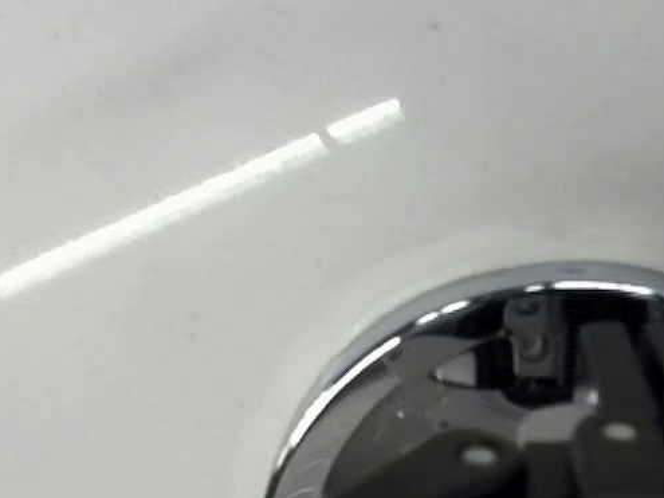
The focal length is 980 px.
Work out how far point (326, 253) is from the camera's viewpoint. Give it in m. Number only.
0.201

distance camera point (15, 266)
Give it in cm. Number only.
21.1

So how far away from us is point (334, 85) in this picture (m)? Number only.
0.193

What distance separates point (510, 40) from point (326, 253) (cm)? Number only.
5.5

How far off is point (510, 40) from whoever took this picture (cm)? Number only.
18.6

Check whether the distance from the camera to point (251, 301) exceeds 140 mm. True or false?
true

